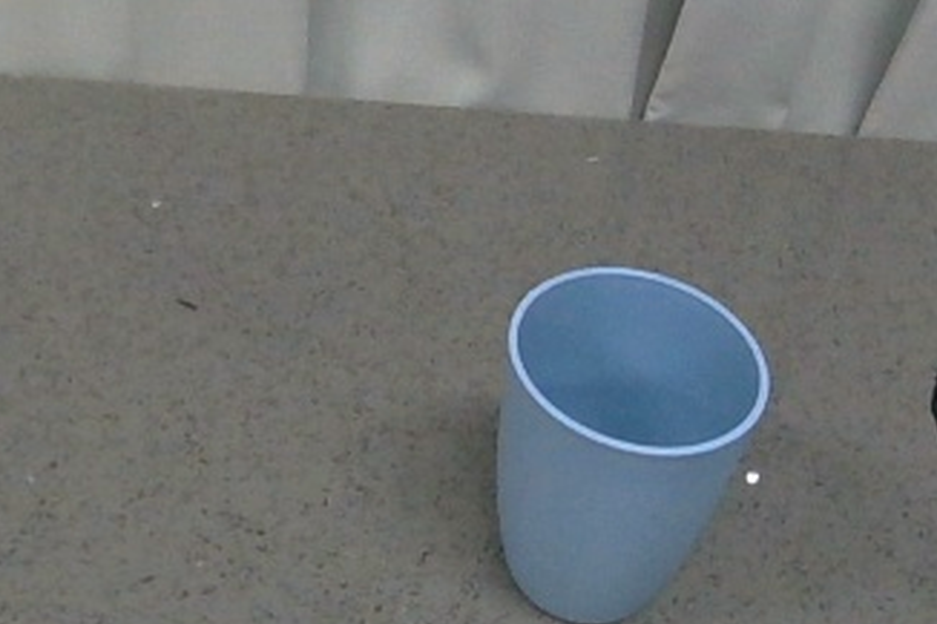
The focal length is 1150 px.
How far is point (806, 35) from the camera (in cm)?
63.6
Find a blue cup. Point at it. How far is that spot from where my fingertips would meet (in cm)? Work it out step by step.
Where the fingertips would meet: pixel (460, 355), depth ≈ 10.2 cm
Blue cup: pixel (636, 401), depth ≈ 40.1 cm
Ahead = object depth − fingertip depth = 40.1 − 10.2 = 29.9 cm
Right of the fingertips ≈ 9.2 cm
Down from the fingertips ≈ 7.0 cm
Distance = √(ahead² + right² + down²) = √(29.9² + 9.2² + 7.0²) = 32.1 cm
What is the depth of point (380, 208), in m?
0.579
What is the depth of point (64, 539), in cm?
40.7
